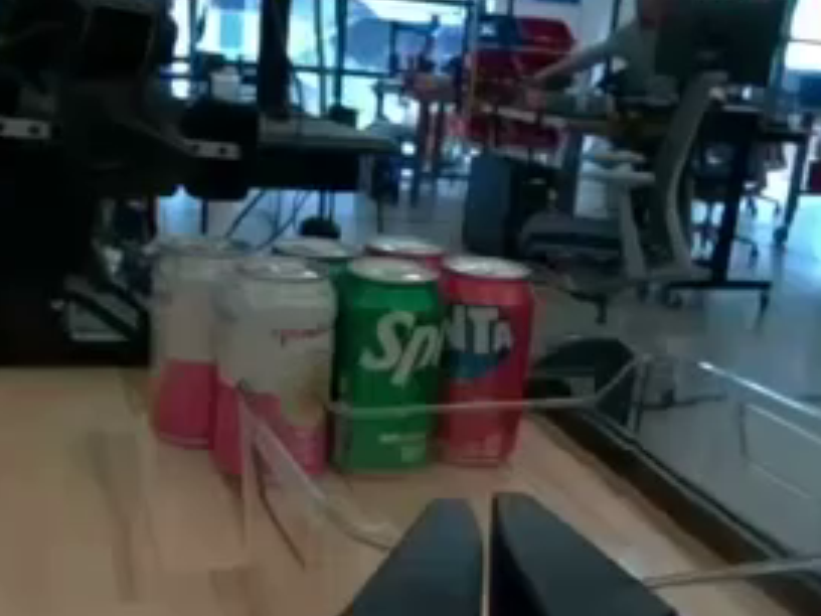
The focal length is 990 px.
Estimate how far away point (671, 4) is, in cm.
369.2
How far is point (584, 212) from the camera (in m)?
4.31
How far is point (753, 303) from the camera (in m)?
4.56
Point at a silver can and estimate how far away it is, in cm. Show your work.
Position in the image: (276, 303)
Opposite edges: (272, 429), (279, 257)
Apparent size = √((279 - 272)² + (429 - 257)²) = 172 px
True size ≈ 9.5 cm
Depth = focal length × true size / apparent size = 990 × 9.5 / 172 = 54.7 cm
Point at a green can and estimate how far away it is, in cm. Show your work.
Position in the image: (390, 336)
Opposite edges: (385, 470), (391, 262)
Apparent size = √((391 - 385)² + (470 - 262)²) = 208 px
True size ≈ 12.2 cm
Depth = focal length × true size / apparent size = 990 × 12.2 / 208 = 58.1 cm
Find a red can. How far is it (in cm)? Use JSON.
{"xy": [484, 285], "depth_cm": 57.7}
